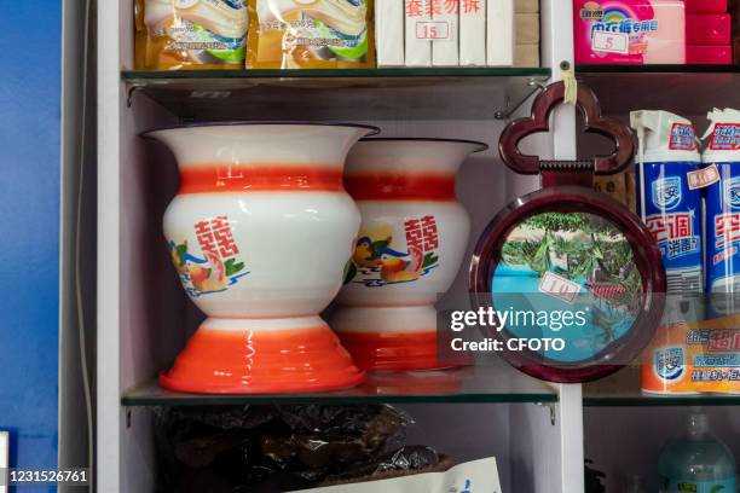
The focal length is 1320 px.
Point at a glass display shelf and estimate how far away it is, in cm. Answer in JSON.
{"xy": [382, 389], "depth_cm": 122.1}
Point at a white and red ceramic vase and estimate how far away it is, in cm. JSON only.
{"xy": [261, 254], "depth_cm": 118.9}
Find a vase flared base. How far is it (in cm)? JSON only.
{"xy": [261, 358], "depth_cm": 120.9}
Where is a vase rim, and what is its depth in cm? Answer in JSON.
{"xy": [255, 125], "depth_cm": 118.4}
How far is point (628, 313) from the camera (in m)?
1.213
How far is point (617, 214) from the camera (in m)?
1.206
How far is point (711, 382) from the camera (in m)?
1.203
